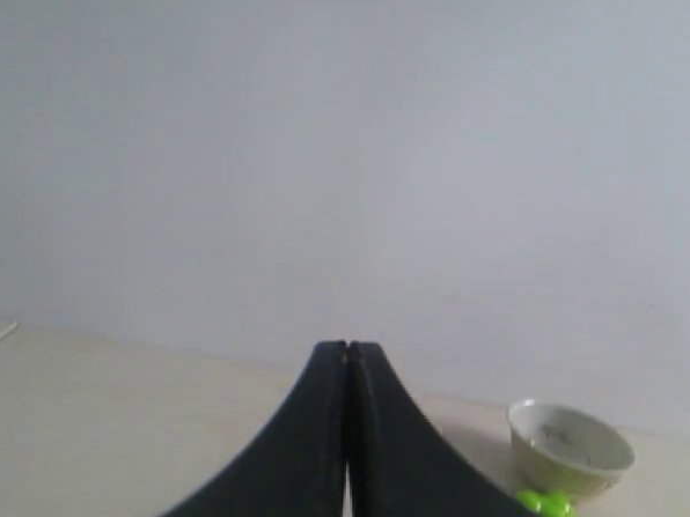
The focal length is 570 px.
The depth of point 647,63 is 61.2 cm.
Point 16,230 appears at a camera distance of 68.8 cm.
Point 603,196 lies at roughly 66.0 cm from the camera.
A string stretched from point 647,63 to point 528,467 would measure 44.3 cm.
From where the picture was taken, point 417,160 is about 65.3 cm away.
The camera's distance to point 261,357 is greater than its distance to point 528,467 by 15.6 cm.
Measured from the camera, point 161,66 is 62.8 cm away.
